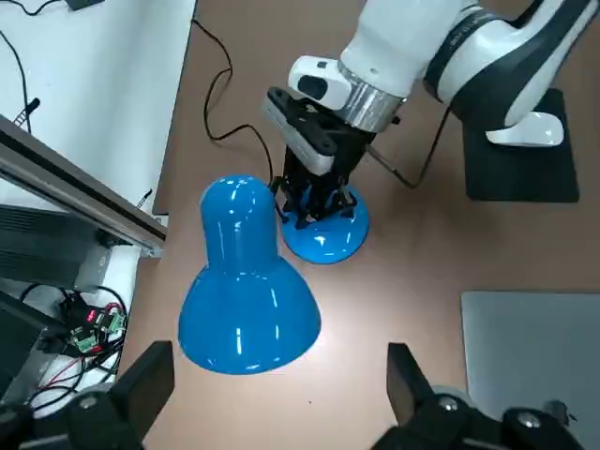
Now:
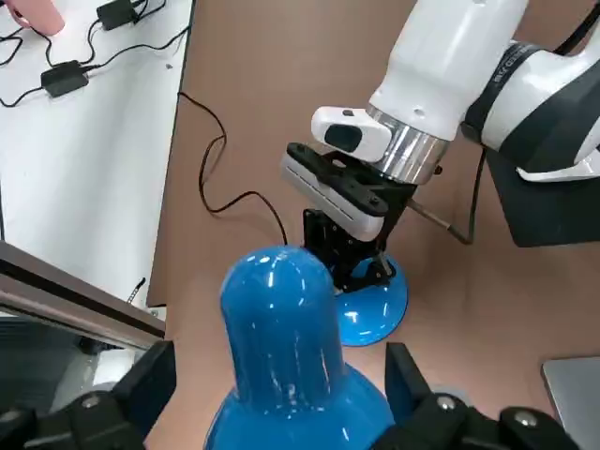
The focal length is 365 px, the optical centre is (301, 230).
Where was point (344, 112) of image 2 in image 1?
[318, 64]
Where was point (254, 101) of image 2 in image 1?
[261, 37]
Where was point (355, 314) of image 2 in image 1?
[323, 239]
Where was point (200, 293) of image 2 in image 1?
[196, 208]
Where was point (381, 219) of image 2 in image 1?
[330, 158]
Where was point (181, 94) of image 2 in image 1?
[194, 22]
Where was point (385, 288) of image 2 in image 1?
[351, 220]
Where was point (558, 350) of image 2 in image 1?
[478, 284]
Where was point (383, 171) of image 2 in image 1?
[347, 118]
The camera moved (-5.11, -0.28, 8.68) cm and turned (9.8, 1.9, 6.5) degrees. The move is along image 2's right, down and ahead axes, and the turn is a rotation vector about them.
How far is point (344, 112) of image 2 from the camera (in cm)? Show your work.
Match in image 1: (318, 64)
Lens distortion: small
With the camera's turn undone = (318, 64) rotated by (-9.8, -1.9, -6.5) degrees = (291, 134)
Disparity in x = 291 - 344 = -53 px
Pixels from centre = 291 - 301 = -10 px
Depth = (focal length × move right - pixels from centre × move ahead) / disparity = (365 × (-5.11) - (-10) × 8.68) / (-53) = (-1865.15 - (-86.8)) / (-53) = -1778.35 / (-53) = 33.6 cm
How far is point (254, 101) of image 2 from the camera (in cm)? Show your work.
Match in image 1: (261, 37)
Lens distortion: small
With the camera's turn undone = (261, 37) rotated by (-9.8, -1.9, -6.5) degrees = (235, 116)
Disparity in x = 235 - 254 = -19 px
Pixels from centre = 235 - 301 = -66 px
Depth = (focal length × move right - pixels from centre × move ahead) / disparity = (365 × (-5.11) - (-66) × 8.68) / (-19) = (-1865.15 - (-572.88)) / (-19) = -1292.27 / (-19) = 68.0 cm
